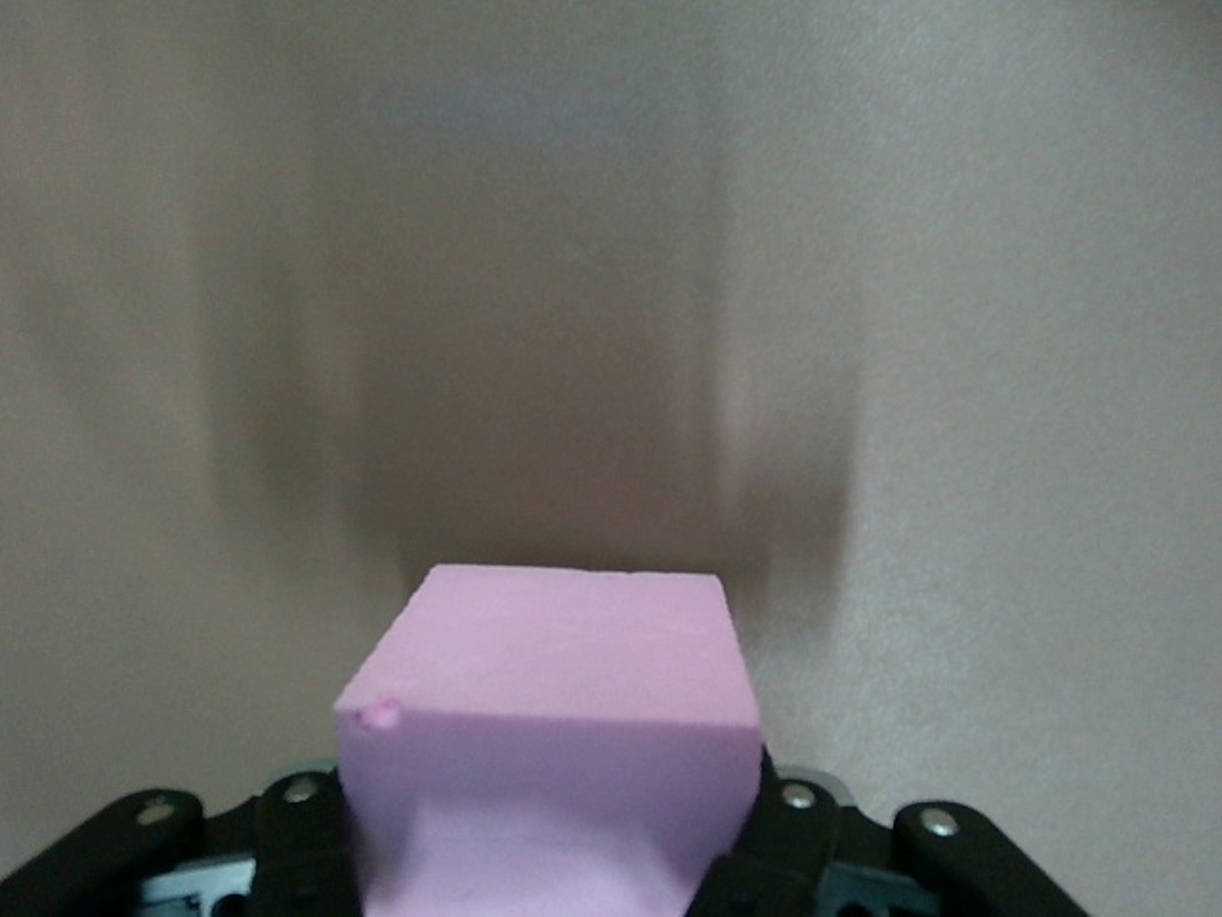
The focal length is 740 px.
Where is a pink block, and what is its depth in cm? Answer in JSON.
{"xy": [548, 726], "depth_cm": 11.0}
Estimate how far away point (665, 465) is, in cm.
16.1
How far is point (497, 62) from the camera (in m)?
0.150
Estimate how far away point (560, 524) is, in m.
0.166
